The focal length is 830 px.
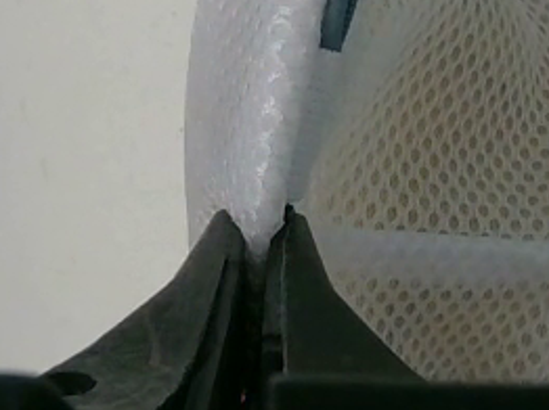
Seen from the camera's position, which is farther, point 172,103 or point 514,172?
point 172,103

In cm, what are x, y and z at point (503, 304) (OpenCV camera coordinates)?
(4.6, 2.0, 16.8)

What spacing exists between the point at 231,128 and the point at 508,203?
0.218 feet

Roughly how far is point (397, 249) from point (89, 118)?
31.3 centimetres

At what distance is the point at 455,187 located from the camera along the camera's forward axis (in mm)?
168

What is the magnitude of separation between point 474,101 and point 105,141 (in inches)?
11.55

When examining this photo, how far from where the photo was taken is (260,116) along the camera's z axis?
0.124 meters

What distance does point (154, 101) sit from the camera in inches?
15.98

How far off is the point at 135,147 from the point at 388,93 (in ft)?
0.905

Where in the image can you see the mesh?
(526, 201)

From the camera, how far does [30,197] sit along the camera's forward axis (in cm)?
49.2

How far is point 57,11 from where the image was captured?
446 millimetres

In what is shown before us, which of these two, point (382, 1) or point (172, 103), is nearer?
point (382, 1)

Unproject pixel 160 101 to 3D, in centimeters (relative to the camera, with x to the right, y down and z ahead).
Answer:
(-5.6, -5.1, 40.2)

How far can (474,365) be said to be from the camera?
0.168 m

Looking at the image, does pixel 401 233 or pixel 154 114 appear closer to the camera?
pixel 401 233

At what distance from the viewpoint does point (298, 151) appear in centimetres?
12.5

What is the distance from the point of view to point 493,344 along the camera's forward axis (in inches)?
6.66
